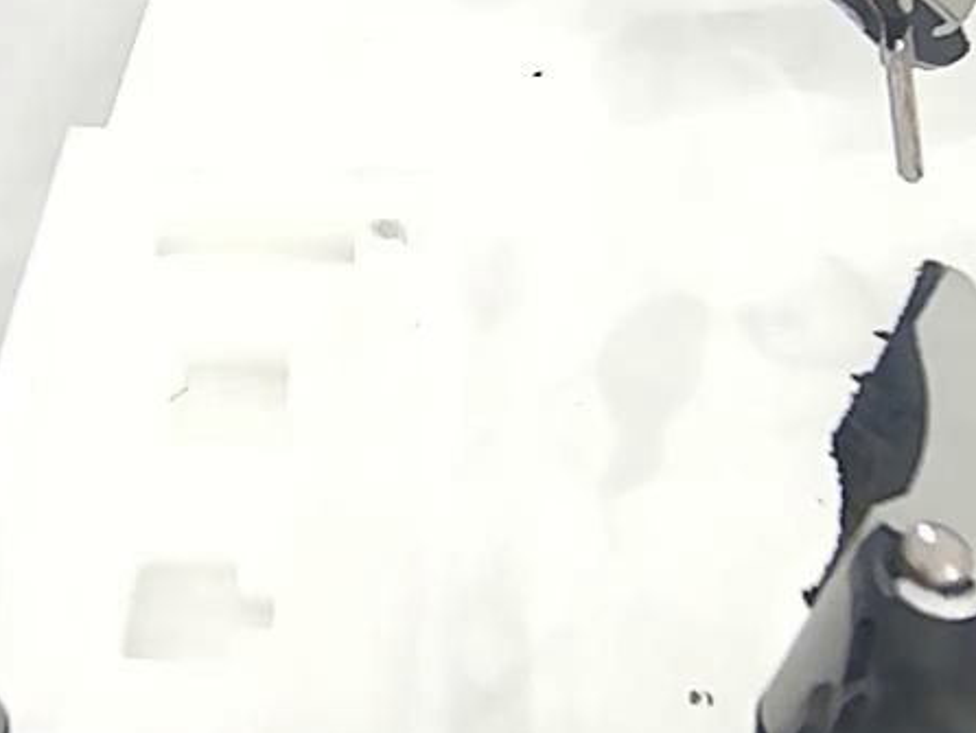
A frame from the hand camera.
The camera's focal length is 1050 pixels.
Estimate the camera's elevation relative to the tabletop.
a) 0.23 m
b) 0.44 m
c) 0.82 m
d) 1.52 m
b
